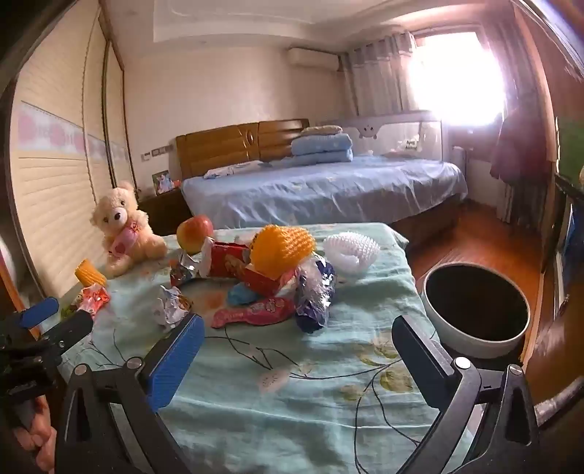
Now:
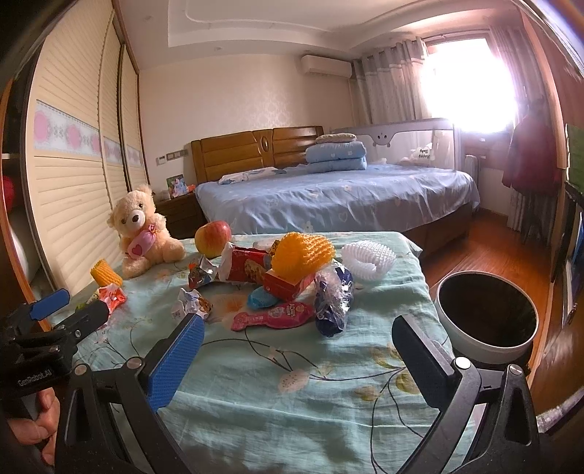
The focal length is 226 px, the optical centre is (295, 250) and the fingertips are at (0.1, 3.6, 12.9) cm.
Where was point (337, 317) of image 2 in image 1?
[317, 312]
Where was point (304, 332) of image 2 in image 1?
[285, 329]
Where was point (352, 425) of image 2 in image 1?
[335, 426]
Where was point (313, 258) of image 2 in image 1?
[292, 251]
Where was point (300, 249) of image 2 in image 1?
[278, 243]
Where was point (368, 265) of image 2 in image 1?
[350, 257]
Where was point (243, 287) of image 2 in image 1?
[225, 283]
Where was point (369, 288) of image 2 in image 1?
[353, 282]
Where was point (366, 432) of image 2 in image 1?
[350, 434]
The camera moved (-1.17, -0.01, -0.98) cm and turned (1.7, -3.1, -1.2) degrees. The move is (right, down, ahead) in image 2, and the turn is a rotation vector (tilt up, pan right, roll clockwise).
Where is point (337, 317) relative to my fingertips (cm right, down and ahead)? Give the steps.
In image 1: (317, 312)
Lens distortion: small
With the camera's turn undone = (317, 312) rotated by (-1.7, 3.1, 1.2) degrees = (328, 320)
Disparity in x = 328 − 337 = -9 px, too small to triangulate
Estimated depth ≈ 23.4 cm
Right of the camera ≈ 4.5 cm
Down from the camera ≈ 7.3 cm
From the fingertips = (right, down, depth) − fingertips = (4.5, 7.3, 23.4) − (0.1, 3.6, 12.9) = (4.4, 3.7, 10.5) cm
Would closing now pinch that exact spot? no
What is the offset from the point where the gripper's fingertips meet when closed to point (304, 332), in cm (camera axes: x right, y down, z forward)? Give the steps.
In image 1: (285, 329)
Lens distortion: small
With the camera's turn undone = (285, 329) rotated by (-1.7, 3.1, 1.2) degrees = (295, 336)
Disparity in x = 295 − 304 = -9 px, too small to triangulate
Estimated depth ≈ 25.3 cm
Right of the camera ≈ 1.1 cm
Down from the camera ≈ 9.7 cm
From the fingertips = (right, down, depth) − fingertips = (1.1, 9.7, 25.3) − (0.1, 3.6, 12.9) = (1.0, 6.1, 12.4) cm
Would closing now pinch that exact spot? no
